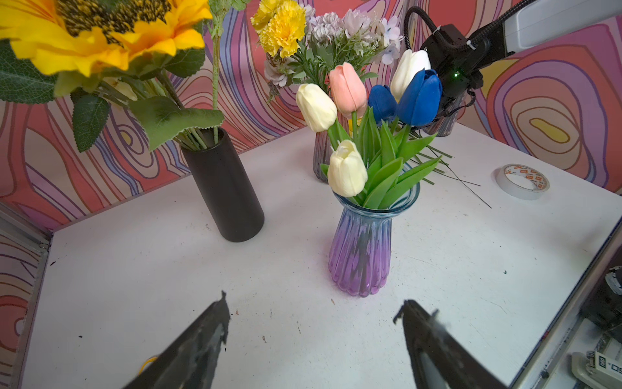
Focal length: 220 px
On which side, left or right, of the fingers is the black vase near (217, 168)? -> Left
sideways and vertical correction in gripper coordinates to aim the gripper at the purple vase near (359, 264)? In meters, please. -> Right: 0.067 meters, then down: 0.139 meters
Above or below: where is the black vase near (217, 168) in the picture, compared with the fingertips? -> Above
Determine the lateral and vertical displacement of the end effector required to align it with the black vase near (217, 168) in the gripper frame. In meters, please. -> Left: 0.149 meters, then down: 0.035 meters
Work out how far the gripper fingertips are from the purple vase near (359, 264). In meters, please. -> 0.230 meters
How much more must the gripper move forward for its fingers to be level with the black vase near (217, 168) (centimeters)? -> 25.6 centimeters
